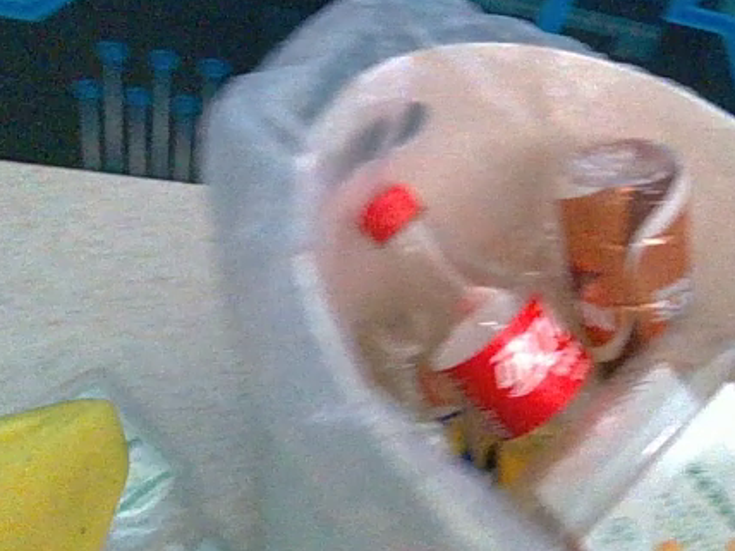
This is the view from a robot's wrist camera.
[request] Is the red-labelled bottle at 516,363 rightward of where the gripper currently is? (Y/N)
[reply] Y
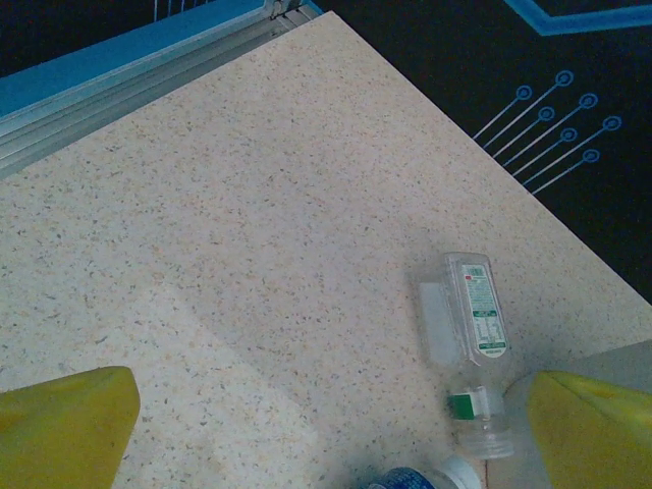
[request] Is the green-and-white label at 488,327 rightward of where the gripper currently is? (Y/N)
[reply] Y
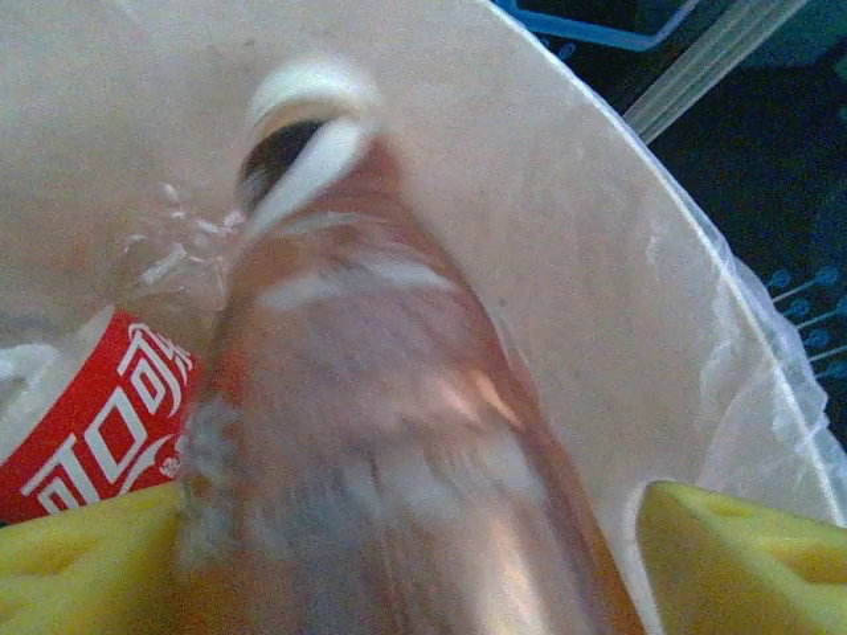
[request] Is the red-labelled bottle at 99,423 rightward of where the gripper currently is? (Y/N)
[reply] N
